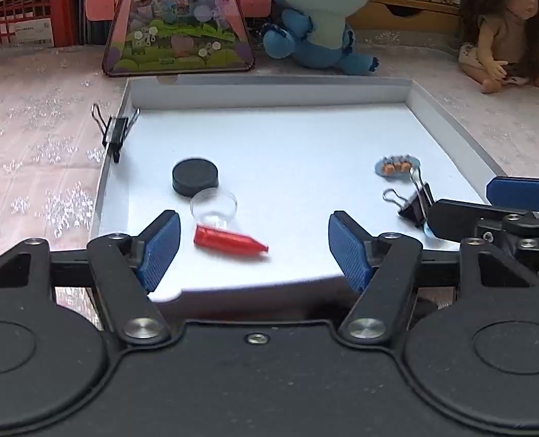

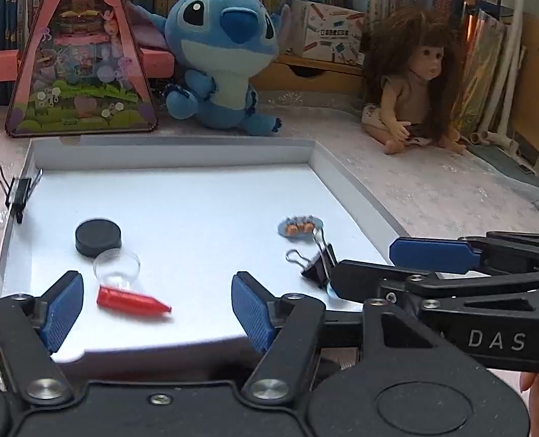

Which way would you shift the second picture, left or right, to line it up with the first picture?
right

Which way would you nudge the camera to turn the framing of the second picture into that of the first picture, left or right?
left

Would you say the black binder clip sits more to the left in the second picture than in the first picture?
yes

